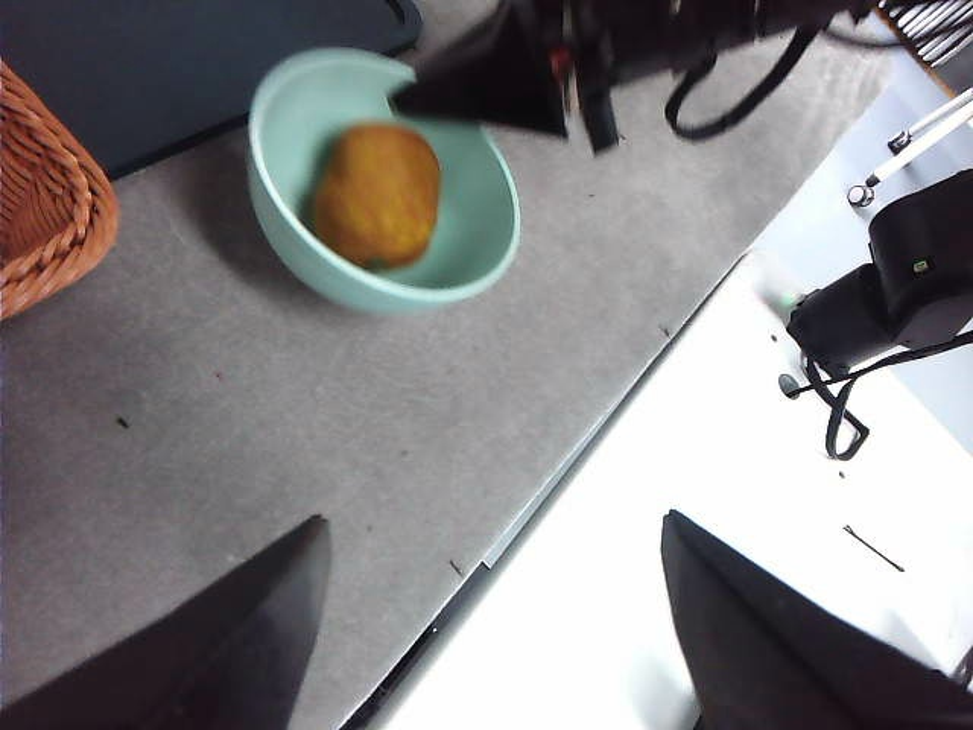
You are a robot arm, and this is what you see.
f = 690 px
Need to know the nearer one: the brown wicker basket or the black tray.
the brown wicker basket
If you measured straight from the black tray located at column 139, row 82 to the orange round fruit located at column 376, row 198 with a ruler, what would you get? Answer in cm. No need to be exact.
The distance is about 14cm.
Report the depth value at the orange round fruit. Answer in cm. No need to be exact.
32cm.
